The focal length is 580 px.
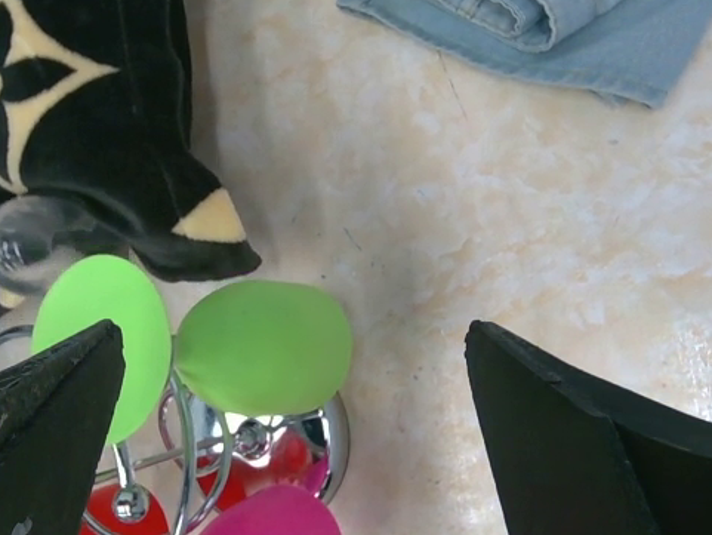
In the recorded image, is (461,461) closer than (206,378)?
No

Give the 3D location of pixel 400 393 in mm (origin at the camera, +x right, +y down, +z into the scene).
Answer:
(33, 95, 446)

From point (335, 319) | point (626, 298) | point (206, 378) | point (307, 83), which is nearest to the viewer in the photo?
point (206, 378)

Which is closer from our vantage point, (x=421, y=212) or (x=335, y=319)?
(x=335, y=319)

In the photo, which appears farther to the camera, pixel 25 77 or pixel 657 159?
pixel 657 159

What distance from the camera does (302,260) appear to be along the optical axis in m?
0.487

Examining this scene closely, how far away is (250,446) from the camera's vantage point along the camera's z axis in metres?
0.455

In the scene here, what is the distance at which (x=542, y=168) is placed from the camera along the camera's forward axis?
43.0cm

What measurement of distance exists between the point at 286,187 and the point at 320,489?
24.7 cm

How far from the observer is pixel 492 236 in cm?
43.6

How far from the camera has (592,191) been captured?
0.416 m

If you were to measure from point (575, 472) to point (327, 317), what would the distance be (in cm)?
25.6

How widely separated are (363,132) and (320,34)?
104 millimetres

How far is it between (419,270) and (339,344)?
126 millimetres

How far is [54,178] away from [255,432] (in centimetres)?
24.1

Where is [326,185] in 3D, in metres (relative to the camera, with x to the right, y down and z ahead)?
(-0.025, -0.069, 0.487)

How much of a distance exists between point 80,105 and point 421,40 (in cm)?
26.9

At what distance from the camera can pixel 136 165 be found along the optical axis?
376 millimetres

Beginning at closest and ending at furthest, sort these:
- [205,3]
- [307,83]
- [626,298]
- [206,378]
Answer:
[206,378]
[626,298]
[307,83]
[205,3]

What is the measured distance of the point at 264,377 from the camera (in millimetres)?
308

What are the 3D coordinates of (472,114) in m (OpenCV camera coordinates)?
(0.090, -0.118, 0.452)

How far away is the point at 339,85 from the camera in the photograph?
1.621 feet

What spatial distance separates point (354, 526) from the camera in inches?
17.56
